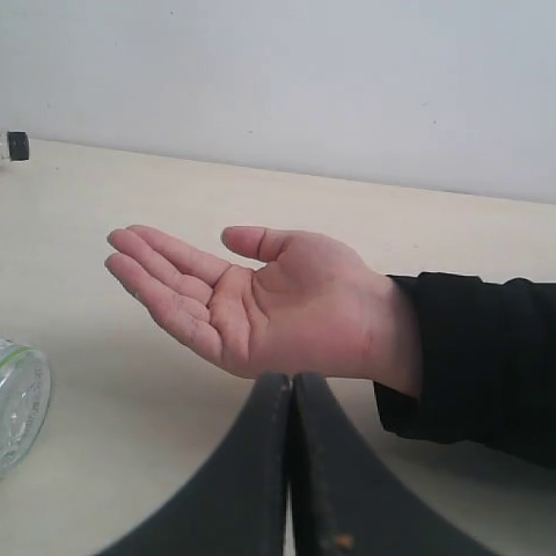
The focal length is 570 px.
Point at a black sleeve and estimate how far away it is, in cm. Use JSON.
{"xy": [542, 371], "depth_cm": 25.5}
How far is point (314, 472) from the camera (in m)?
0.080
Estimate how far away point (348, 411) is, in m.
0.374
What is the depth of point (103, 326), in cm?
42.7
